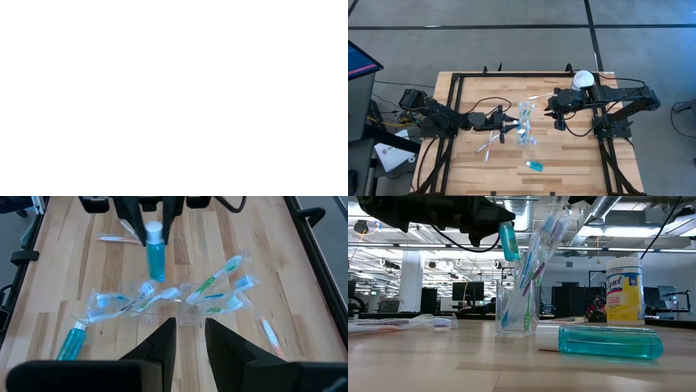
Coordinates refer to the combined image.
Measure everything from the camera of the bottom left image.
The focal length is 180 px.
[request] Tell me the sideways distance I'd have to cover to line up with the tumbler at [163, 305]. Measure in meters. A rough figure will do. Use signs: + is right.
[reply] -0.03
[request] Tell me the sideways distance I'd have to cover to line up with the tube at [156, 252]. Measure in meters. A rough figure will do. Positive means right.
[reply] -0.03
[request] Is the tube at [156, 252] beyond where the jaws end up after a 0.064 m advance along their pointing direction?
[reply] Yes
